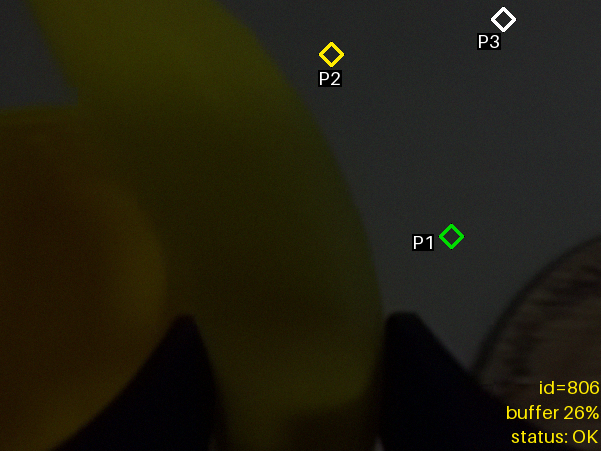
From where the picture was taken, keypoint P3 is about 523 mm away.
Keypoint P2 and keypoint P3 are 140 mm apart.
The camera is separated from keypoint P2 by 509 mm.
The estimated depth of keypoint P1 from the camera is 485 mm.
